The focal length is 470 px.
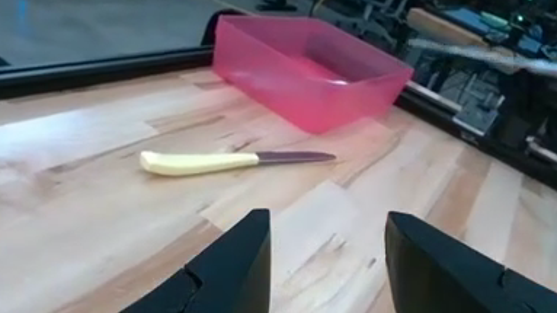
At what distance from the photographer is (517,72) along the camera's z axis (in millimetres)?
652

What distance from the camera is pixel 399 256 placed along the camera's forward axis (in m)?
0.093

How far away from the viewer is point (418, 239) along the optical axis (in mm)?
88

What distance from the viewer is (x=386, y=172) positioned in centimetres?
51.0

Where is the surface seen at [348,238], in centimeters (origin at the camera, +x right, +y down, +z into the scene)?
(5.7, 6.6, 38.3)

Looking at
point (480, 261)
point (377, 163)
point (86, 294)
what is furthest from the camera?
point (377, 163)

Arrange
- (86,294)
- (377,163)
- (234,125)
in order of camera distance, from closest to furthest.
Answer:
(86,294) < (234,125) < (377,163)

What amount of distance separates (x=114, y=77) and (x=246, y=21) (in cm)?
20.4

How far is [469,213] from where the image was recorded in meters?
0.494

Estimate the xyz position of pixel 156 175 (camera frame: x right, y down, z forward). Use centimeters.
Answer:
(-9.5, 1.5, 36.8)

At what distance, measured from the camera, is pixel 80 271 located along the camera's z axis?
26.7 cm

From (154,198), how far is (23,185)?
85 millimetres

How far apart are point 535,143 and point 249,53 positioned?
45.1 centimetres

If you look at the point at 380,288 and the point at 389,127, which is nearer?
the point at 380,288

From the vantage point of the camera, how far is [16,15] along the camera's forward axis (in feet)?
8.254

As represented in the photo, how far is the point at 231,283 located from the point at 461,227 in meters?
0.439

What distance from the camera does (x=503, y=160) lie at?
0.672 m

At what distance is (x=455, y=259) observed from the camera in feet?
0.257

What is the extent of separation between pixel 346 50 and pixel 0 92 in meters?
0.499

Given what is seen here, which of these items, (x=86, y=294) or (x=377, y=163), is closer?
(x=86, y=294)

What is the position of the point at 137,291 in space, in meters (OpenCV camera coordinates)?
(-0.080, 0.077, 0.269)

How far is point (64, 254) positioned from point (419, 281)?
0.797ft

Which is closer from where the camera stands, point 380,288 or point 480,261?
point 480,261
